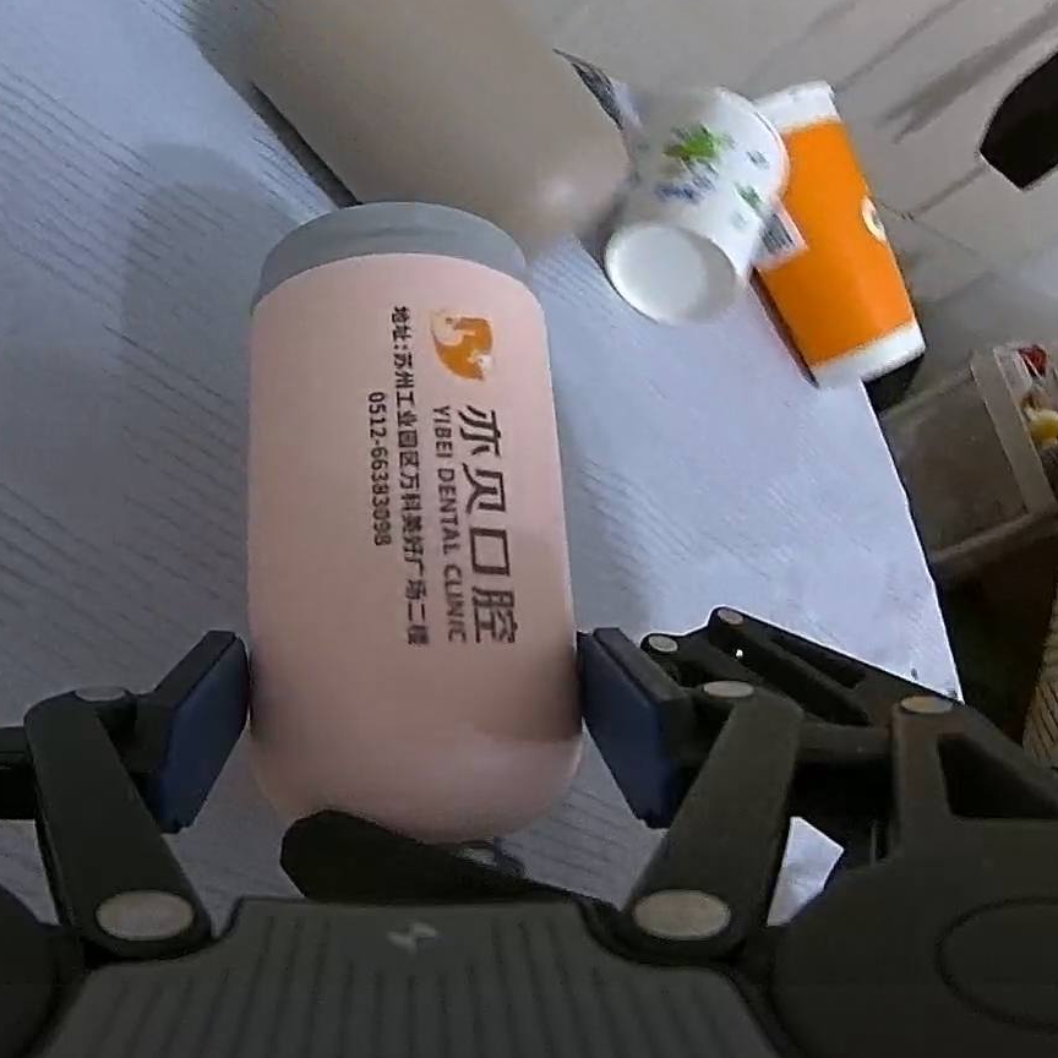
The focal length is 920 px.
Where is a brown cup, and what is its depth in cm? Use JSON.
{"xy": [434, 75], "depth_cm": 23.4}
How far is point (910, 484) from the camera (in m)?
1.081
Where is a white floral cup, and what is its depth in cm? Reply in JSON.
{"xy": [691, 210], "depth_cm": 31.5}
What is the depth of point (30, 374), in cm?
20.1
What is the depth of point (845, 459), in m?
0.413
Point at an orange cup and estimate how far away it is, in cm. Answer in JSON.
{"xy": [838, 246], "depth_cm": 38.1}
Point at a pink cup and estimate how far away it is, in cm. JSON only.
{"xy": [409, 528], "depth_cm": 13.8}
